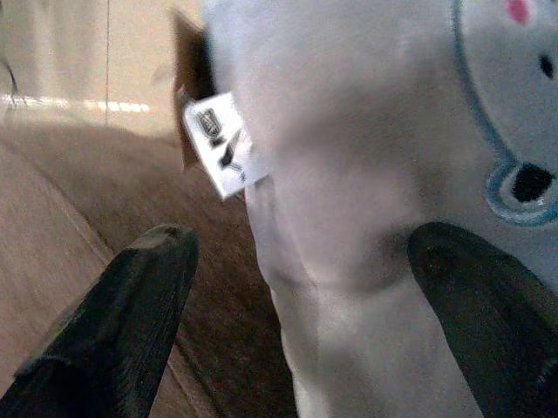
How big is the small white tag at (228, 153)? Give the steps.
Physical span ≈ 3.1 cm
Endpoints: (203, 100), (245, 187)
Span in the image = √((245 − 203)² + (187 − 100)²) = 97 px
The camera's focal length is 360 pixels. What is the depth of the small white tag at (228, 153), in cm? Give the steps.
Distance = focal length × physical span / span in the image = 360 × 3.1 / 97 = 11.5 cm
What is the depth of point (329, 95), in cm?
9.4
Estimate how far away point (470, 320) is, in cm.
7.7
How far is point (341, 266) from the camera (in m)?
0.108
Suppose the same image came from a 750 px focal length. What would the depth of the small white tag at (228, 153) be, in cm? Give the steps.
Distance = focal length × physical span / span in the image = 750 × 3.1 / 97 = 24.0 cm
